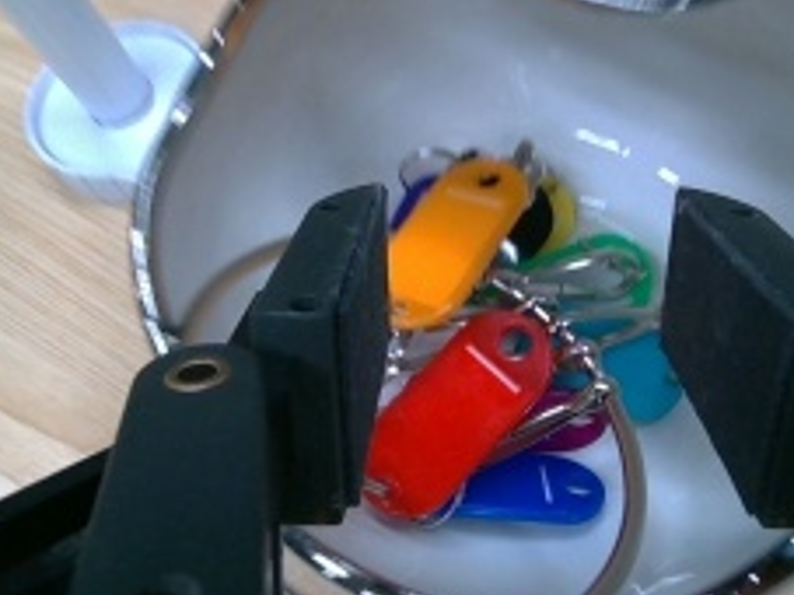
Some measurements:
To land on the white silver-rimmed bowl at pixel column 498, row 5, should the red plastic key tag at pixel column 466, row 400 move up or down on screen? up
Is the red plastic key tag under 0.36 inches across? no
